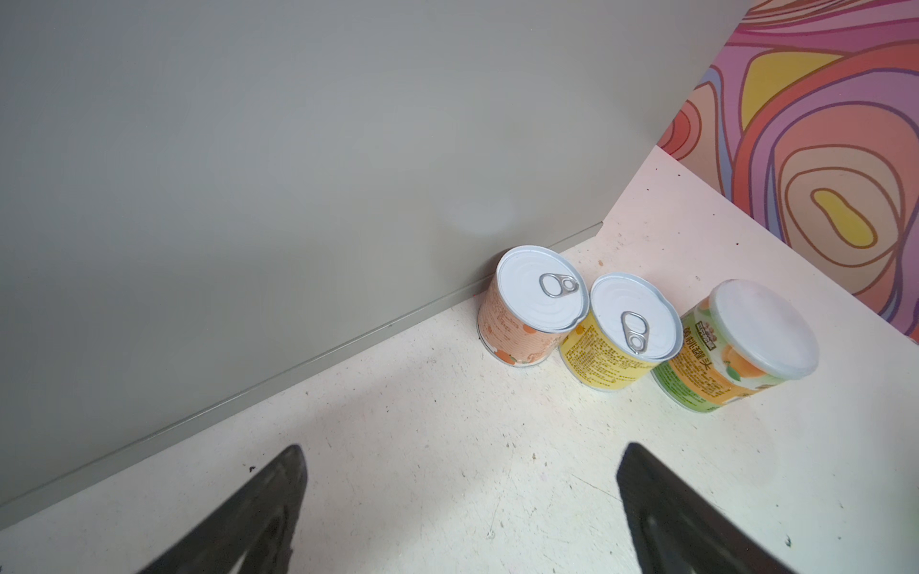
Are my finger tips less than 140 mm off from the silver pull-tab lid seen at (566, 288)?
No
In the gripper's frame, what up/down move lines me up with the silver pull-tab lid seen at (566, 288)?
Down by 30 mm
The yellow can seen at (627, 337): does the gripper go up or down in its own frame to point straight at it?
Down
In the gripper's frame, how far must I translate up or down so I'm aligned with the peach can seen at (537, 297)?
Down by 31 mm
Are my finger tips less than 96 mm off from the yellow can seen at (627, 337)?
No
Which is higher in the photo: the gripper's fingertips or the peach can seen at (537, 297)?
The peach can seen at (537, 297)
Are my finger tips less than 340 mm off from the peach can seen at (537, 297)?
Yes
